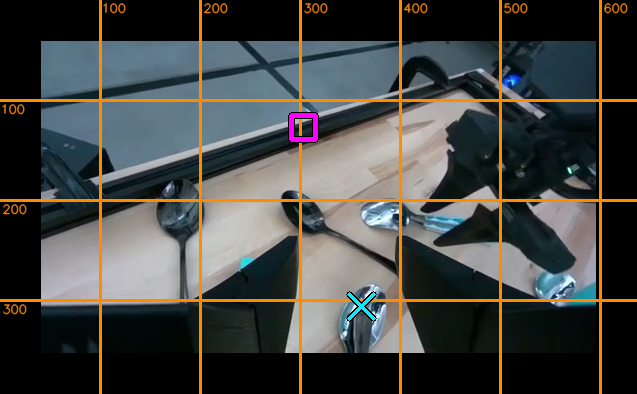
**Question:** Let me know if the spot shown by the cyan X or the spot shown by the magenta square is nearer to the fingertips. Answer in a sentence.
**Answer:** Measured against the spot shown by the cyan X and the spot shown by the magenta square, the gripper tips sit closer to the spot shown by the cyan X.

